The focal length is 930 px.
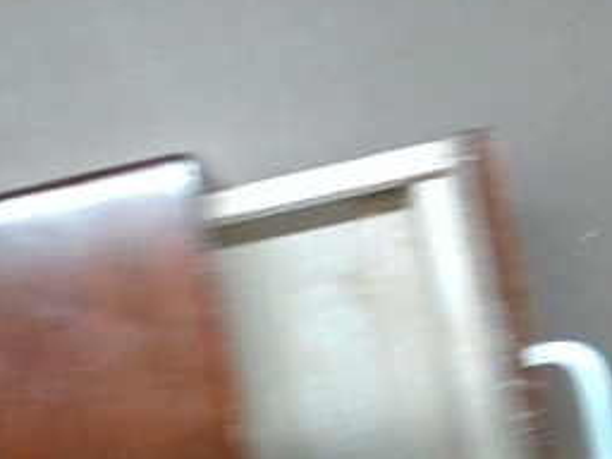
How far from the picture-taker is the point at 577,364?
0.364 meters

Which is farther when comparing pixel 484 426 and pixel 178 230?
pixel 484 426

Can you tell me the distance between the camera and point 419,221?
0.340m

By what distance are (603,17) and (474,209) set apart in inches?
8.86

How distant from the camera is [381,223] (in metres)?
0.353

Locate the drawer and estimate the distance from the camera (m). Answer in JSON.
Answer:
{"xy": [362, 453], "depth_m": 0.350}

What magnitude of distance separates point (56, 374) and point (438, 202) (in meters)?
0.143

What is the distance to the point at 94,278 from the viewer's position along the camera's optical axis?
0.292m

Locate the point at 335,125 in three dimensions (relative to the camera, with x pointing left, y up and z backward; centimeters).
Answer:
(-1.4, 5.3, -50.3)

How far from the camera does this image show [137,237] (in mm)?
293

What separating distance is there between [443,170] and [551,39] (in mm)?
209

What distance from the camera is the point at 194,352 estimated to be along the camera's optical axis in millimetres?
291

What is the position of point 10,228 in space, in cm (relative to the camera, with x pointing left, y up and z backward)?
(9.5, 0.1, -29.2)

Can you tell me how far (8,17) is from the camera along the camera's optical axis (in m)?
0.503

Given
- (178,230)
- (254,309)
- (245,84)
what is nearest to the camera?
(178,230)

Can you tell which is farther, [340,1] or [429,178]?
[340,1]

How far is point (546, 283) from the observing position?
501 mm

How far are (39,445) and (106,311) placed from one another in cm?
5.0
